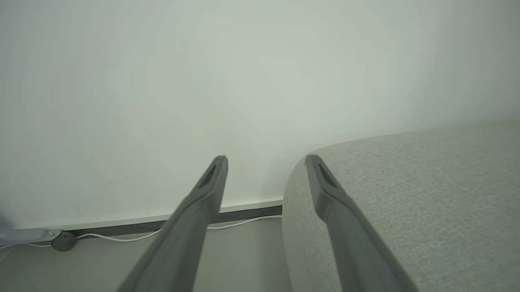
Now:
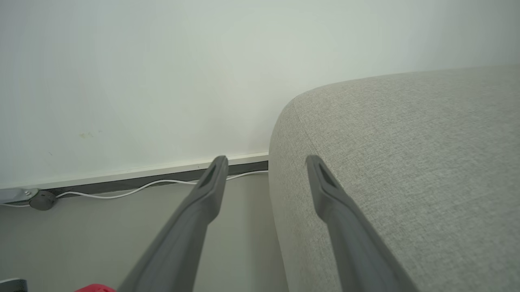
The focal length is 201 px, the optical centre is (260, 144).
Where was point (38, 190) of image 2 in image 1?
[61, 231]
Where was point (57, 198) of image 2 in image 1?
[77, 239]
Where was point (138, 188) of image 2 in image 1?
[155, 231]
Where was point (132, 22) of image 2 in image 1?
[166, 89]
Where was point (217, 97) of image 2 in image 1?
[234, 148]
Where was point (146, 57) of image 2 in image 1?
[176, 116]
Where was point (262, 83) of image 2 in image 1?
[275, 136]
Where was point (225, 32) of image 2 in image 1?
[244, 96]
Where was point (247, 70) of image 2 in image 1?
[262, 125]
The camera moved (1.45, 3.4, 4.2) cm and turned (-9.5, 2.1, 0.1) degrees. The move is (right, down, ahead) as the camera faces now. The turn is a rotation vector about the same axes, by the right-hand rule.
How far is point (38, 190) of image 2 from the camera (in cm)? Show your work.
Same point in image 1: (61, 231)
Lens distortion: too large to triangulate
Depth ≈ 52.0 cm
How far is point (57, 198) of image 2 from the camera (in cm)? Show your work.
Same point in image 1: (77, 239)
Lens distortion: too large to triangulate
Depth ≈ 55.0 cm
